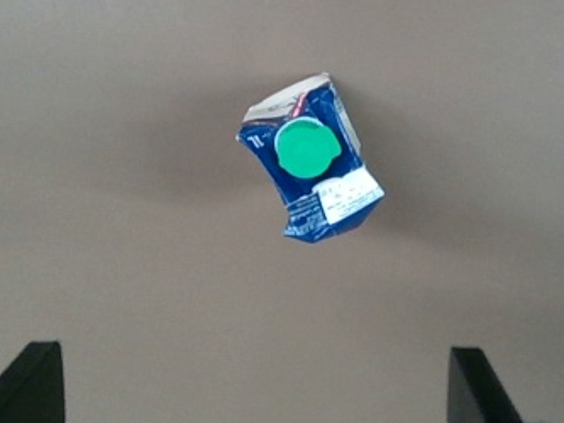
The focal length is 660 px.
[request] Camera view: the green cap at pixel 307,146 left or right of the gripper?
[reply] right
[request] 10 centimeters forward along the gripper axis — would that still leave it short of the green cap at pixel 307,146? Answer yes or no.
[reply] yes
[request] Up or down from the gripper's aim in the wrist cam: how far to the green cap at pixel 307,146? (in cm)
[reply] up 2.3 centimeters
